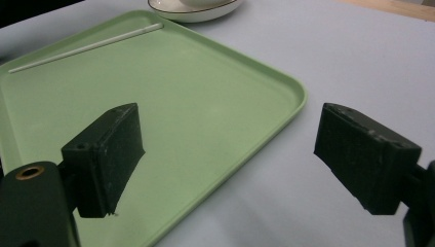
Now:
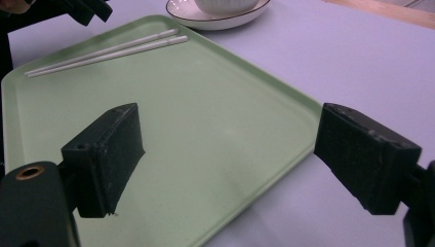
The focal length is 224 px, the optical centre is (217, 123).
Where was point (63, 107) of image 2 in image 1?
[52, 100]
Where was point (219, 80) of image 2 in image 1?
[203, 67]
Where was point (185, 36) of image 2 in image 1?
[169, 29]
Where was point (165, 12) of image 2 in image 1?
[148, 7]
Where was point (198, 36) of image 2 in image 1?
[181, 28]
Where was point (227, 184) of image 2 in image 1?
[216, 155]
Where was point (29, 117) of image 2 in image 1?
[18, 112]
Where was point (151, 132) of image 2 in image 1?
[141, 116]
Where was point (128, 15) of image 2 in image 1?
[110, 12]
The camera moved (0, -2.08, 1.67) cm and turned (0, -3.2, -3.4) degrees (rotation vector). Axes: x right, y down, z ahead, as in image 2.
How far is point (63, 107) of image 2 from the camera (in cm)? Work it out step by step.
In image 1: (52, 100)
Lens distortion: small
Without the rotation = (52, 100) rotated by (0, 3.2, 3.4) degrees = (72, 92)
Disparity in y = 92 - 107 = -15 px
Pixels from centre = 92 - 123 = -31 px
Depth = (focal length * move down - pixels from centre * move ahead) / disparity = (224 * (-2.08) - (-31) * 1.67) / (-15) = (-465.92 - (-51.77)) / (-15) = -414.15 / (-15) = 27.6 cm
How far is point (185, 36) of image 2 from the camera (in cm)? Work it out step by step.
In image 1: (169, 29)
Lens distortion: small
Without the rotation = (169, 29) rotated by (0, 3.2, 3.4) degrees = (188, 28)
Disparity in y = 28 - 36 = -8 px, too small to triangulate
Estimated depth: about 34.6 cm
